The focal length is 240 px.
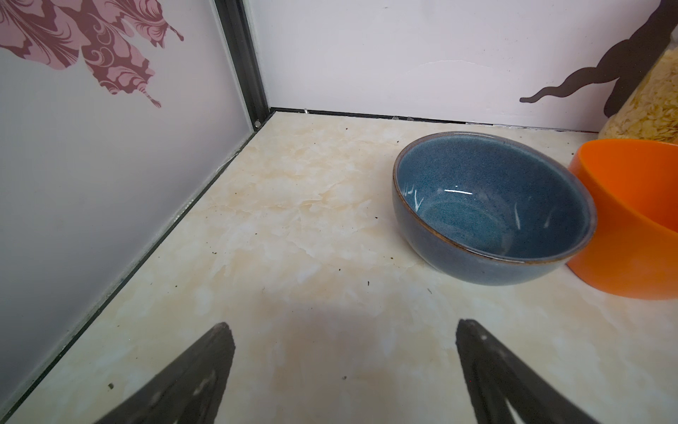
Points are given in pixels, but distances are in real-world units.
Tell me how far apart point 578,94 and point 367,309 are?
1.462 feet

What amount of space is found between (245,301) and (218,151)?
270mm

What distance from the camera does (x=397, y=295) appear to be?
189mm

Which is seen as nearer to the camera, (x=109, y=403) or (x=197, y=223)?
(x=109, y=403)

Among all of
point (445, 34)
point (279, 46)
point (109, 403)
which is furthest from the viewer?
point (279, 46)

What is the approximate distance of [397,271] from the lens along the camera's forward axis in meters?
0.204

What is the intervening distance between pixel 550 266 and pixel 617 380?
9.0 cm

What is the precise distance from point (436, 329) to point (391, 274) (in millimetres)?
49

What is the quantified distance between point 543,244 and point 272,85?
45.3 centimetres

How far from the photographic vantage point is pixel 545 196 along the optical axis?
192mm

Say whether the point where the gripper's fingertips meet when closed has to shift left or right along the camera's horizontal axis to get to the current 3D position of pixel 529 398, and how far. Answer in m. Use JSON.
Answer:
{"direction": "right", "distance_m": 0.048}

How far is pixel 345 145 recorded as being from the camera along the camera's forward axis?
0.342m

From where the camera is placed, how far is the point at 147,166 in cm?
27.9

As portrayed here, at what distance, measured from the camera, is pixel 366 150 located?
33.1cm

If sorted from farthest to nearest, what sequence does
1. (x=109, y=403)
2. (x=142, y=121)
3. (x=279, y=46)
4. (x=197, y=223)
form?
(x=279, y=46)
(x=142, y=121)
(x=197, y=223)
(x=109, y=403)

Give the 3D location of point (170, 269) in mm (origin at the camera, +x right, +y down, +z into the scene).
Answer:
(-153, 55, 211)

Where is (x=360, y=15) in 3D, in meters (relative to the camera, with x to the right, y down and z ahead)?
(0.028, -0.265, 0.356)

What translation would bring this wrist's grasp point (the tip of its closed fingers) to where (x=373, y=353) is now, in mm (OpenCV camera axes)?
(22, 46, 68)

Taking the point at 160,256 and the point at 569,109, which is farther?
the point at 569,109

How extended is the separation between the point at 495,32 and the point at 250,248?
16.57 inches

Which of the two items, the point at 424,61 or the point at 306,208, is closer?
the point at 306,208

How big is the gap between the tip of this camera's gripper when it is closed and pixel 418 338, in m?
0.099

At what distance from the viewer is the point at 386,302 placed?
0.186m

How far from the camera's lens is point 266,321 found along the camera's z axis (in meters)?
0.179

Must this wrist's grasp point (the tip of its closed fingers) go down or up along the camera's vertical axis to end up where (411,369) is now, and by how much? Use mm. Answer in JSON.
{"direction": "down", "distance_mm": 52}

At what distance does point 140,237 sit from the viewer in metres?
0.272

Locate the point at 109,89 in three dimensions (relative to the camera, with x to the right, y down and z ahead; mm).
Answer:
(-234, -107, 238)
